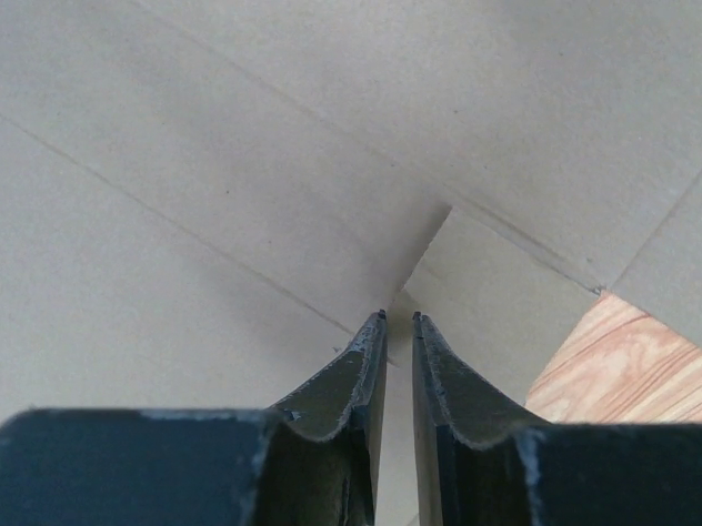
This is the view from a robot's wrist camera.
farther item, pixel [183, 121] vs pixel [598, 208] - pixel [183, 121]
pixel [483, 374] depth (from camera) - 16cm
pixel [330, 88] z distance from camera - 16cm
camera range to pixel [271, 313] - 18cm
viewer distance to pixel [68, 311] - 21cm
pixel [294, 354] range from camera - 19cm
